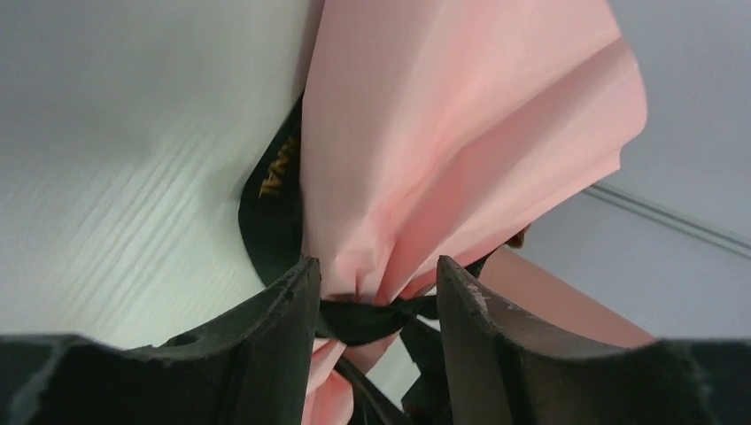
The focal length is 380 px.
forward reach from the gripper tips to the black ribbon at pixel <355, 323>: 1.2 cm
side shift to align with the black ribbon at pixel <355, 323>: left: 1.3 cm
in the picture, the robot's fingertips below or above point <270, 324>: above
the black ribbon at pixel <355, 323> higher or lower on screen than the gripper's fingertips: lower
